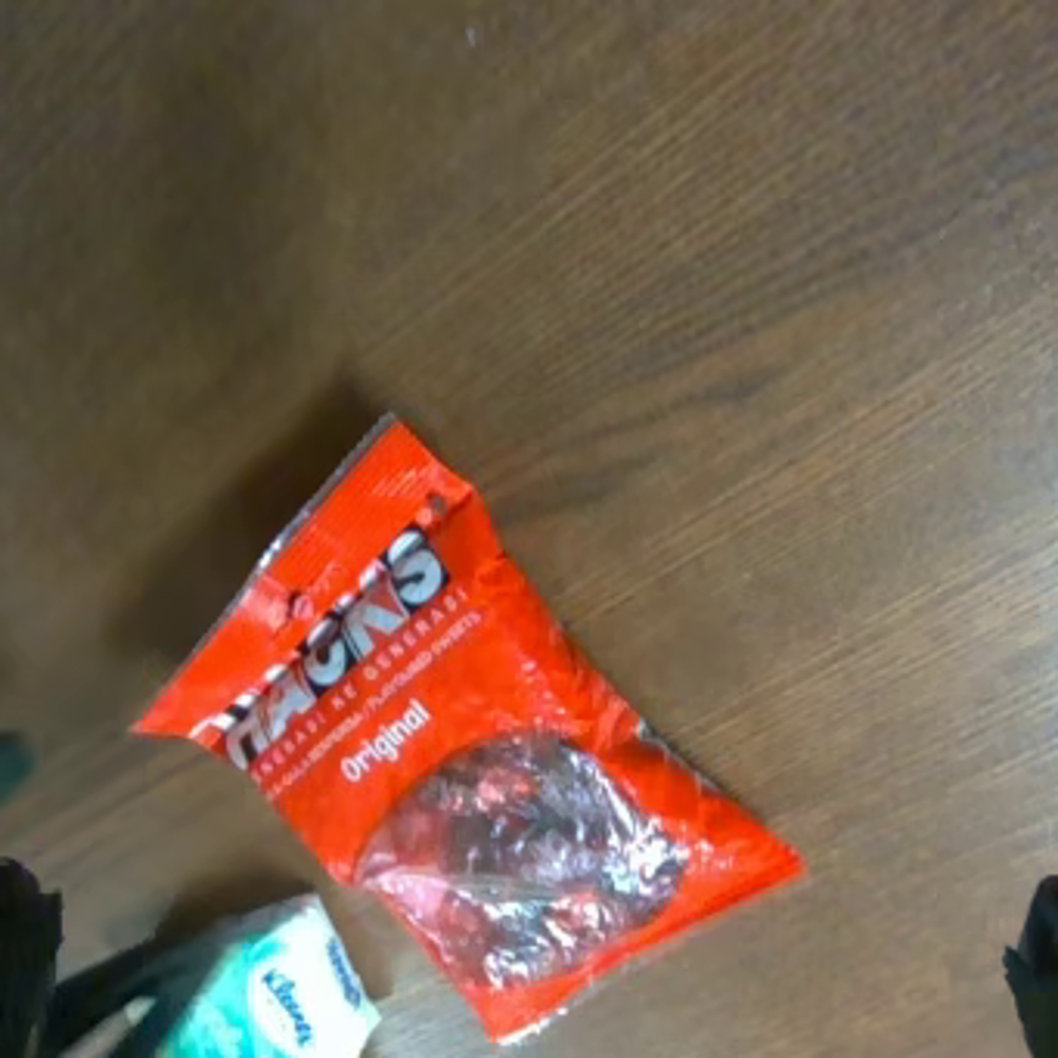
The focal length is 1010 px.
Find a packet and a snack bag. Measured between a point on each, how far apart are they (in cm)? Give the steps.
Packet: pixel (280, 1019), depth ≈ 32.2 cm
Snack bag: pixel (392, 687), depth ≈ 26.5 cm
Gap across the image ≈ 12.3 cm
Depth gap = 32.2 - 26.5 = 5.7 cm
Straight-line distance = √(gap across the image² + depth gap²) = √(12.3² + 5.7²) = 13.6 cm
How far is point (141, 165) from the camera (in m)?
0.282
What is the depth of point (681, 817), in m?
0.273
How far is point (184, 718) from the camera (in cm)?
28.3
